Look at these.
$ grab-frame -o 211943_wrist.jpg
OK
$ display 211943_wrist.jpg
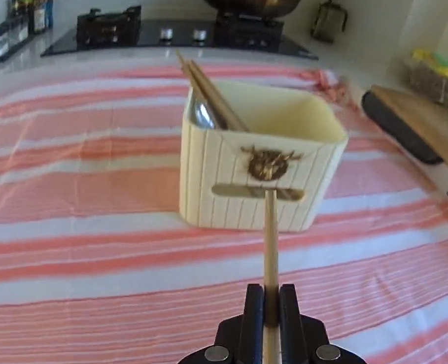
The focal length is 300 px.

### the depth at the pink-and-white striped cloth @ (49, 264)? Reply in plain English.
About 26.9 centimeters.

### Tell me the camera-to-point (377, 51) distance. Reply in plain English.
87.2 centimeters from the camera.

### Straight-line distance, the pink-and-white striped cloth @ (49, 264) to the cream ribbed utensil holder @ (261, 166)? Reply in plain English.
Looks like 23.7 centimeters.

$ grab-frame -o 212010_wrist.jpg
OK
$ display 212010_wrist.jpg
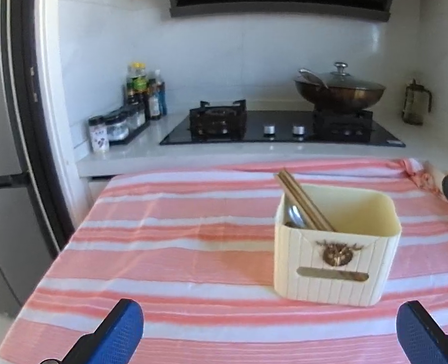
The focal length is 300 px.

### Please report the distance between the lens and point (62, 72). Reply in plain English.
About 74.3 centimeters.

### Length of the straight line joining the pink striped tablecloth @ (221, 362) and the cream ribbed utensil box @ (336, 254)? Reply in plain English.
They're about 19.2 centimeters apart.

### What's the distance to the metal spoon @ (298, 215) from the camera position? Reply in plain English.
I'd estimate 42.5 centimeters.

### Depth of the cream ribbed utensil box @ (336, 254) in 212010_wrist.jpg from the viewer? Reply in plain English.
Looks like 34.0 centimeters.

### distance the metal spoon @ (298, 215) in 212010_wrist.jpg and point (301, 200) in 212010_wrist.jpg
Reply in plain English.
My estimate is 2.3 centimeters.

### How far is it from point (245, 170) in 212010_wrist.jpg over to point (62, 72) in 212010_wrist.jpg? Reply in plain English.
Around 59.8 centimeters, point to point.

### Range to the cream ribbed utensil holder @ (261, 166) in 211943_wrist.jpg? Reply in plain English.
Its depth is about 28.0 centimeters.

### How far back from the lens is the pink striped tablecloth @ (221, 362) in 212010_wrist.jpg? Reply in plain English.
Depth: 31.4 centimeters.

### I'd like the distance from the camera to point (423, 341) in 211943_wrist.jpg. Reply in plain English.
About 23.6 centimeters from the camera.

